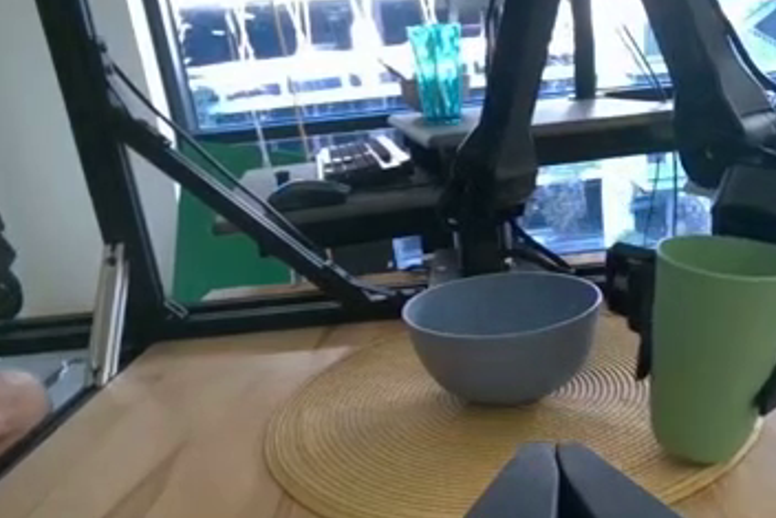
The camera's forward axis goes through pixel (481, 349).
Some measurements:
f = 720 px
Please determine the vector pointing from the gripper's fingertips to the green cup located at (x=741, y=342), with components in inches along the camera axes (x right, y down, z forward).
5.0, -0.9, 11.2
